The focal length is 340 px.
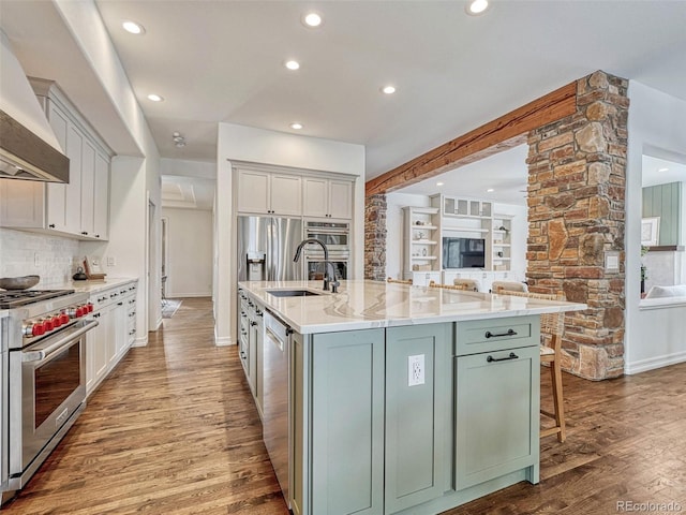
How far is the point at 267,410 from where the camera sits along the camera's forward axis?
1.86 m

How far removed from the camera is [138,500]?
5.21 ft

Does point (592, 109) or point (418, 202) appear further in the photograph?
point (418, 202)

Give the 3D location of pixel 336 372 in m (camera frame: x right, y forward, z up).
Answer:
(-0.03, 1.29, -0.44)

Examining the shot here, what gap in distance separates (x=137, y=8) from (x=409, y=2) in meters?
1.92

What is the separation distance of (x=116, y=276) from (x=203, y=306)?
12.9 ft

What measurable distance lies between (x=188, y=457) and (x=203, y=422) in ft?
1.44

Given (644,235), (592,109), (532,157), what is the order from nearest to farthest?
(592,109) → (532,157) → (644,235)

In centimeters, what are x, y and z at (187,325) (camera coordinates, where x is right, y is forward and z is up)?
(-265, 574, -116)

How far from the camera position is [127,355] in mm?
3934

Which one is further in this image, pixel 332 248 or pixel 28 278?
pixel 332 248

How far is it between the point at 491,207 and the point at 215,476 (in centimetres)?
927

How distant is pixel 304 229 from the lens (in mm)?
4965

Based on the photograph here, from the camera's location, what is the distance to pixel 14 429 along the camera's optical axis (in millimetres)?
1619

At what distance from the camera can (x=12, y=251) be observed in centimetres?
268

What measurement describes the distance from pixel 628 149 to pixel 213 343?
5220 millimetres

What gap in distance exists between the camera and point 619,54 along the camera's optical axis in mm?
2906

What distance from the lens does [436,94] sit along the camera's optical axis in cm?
369

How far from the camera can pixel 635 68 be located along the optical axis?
313 centimetres

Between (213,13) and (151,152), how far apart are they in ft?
10.3

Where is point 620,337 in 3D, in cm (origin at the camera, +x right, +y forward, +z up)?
(276, 336, -80)

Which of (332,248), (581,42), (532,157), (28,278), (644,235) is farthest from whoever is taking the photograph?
(644,235)

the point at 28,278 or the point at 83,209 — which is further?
the point at 83,209
